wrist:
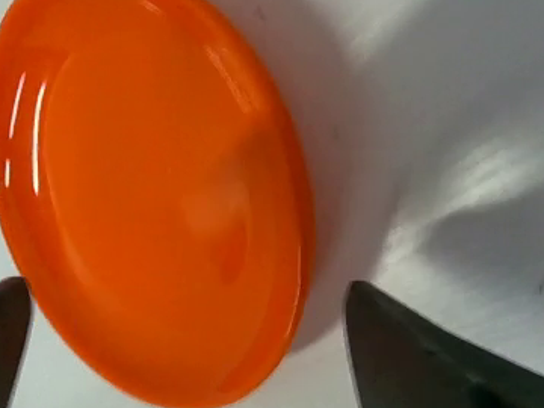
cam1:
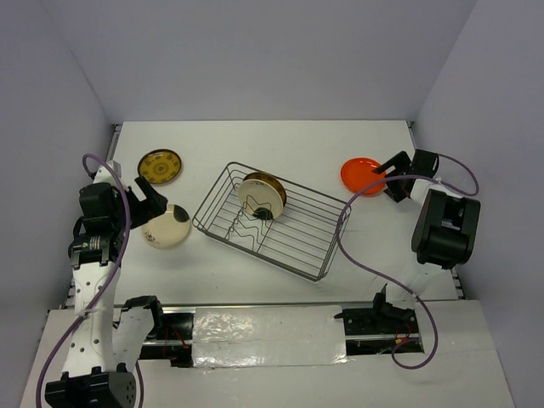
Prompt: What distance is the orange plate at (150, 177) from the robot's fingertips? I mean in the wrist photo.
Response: 68 mm.

